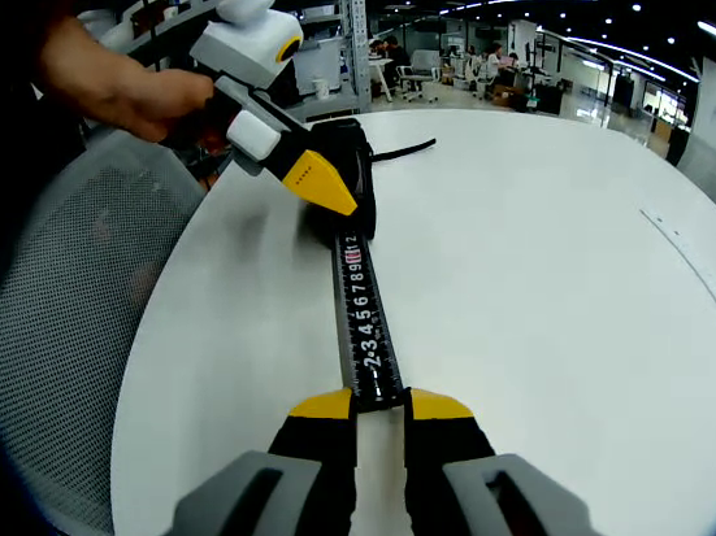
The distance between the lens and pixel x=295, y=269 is 8.2 inches.
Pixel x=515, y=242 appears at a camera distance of 7.9 inches.
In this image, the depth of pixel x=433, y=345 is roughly 5.9 inches.
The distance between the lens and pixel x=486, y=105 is 133.7 inches.
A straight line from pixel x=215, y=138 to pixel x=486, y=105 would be 178.8 inches long.
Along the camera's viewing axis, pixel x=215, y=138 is 6.7 inches out.
